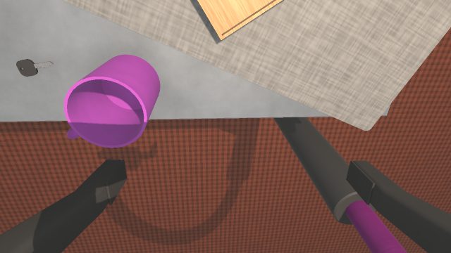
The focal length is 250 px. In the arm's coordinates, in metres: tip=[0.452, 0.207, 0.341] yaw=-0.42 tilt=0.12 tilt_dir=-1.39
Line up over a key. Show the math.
Key: pixel (30, 67)
Going straight down, the gripper lands at: (212, 56)
Offset right in the picture ≈ -0.239 m
Offset up in the picture ≈ -0.014 m
Picture right, in the arm's axes = (cos(yaw), sin(yaw)) = (cos(-0.42), sin(-0.42)) = (0.913, -0.408)
Picture up, in the arm's axes = (-sin(yaw), cos(yaw)) = (0.408, 0.913)
Move = offset right · picture right + offset up · picture up = -0.239 · (0.913, -0.408) + (-0.014) · (0.408, 0.913) = (-0.224, 0.085) m
New position = tip + move = (0.452, 0.207) + (-0.224, 0.085) = (0.228, 0.292) m
Length of the move = √((-0.224)² + 0.085²) = 0.240 m
Lined up before the move (within 0.02 m)? 0.240 ≥ 0.02, so no
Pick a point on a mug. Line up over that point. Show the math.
Mug: pixel (112, 102)
Going straight down, the gripper lands at: (212, 56)
Offset right in the picture ≈ -0.144 m
Offset up in the picture ≈ -0.064 m
Picture right, in the arm's axes = (cos(yaw), sin(yaw)) = (cos(-0.42), sin(-0.42)) = (0.913, -0.408)
Picture up, in the arm's axes = (-sin(yaw), cos(yaw)) = (0.408, 0.913)
Move = offset right · picture right + offset up · picture up = -0.144 · (0.913, -0.408) + (-0.064) · (0.408, 0.913) = (-0.158, 0.000) m
New position = tip + move = (0.452, 0.207) + (-0.158, 0.000) = (0.294, 0.207) m
Length of the move = √((-0.158)² + 0.000²) = 0.158 m
Lined up before the move (within 0.02 m)? 0.158 ≥ 0.02, so no
